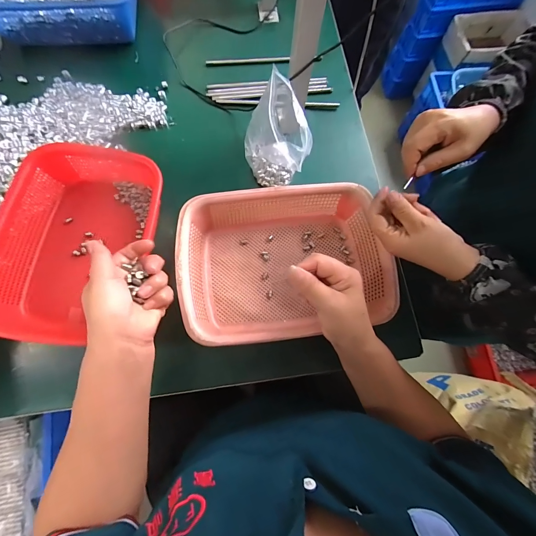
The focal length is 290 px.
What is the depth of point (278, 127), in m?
0.421
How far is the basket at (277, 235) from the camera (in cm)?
43.4
